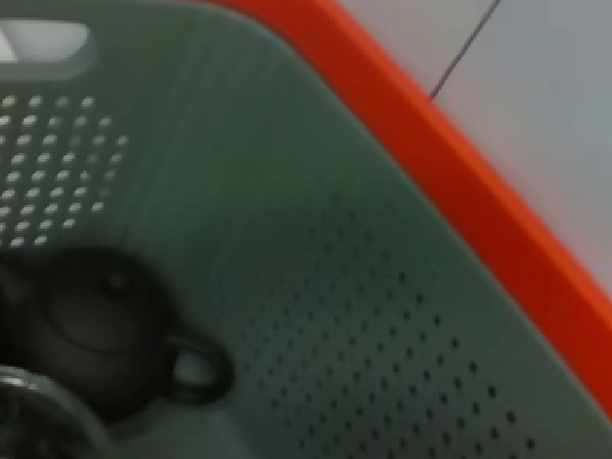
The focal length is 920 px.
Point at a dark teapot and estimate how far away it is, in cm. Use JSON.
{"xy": [84, 319], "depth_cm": 36.6}
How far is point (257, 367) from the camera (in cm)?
40.1
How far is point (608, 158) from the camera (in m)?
0.28
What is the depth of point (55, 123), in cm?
35.9
